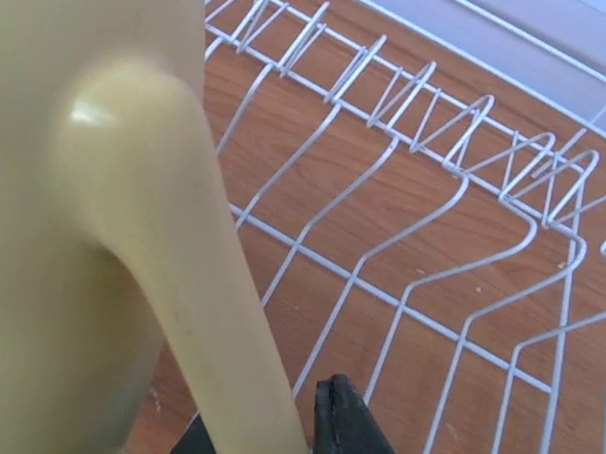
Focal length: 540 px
Input: Kindly provide the distance between the spot at pixel (313,6) and the rack at (459,231).
Output: Best guess: 216 mm.
Input: What depth does the camera see the rack at (459,231) at?
Output: The rack at (459,231) sits about 329 mm away.
Input: Report the depth value at the spot at pixel (362,355).
Output: It's 262 mm away.
Input: Which is farther from the spot the photo was taken from, the spot at pixel (395,442) or the spot at pixel (313,6)?
Output: The spot at pixel (313,6).
Input: Distance of the spot at pixel (429,402) from the lens?
Output: The depth is 258 mm.
Input: Tell me the distance between the camera and the spot at pixel (532,180).
Output: It's about 376 mm away.
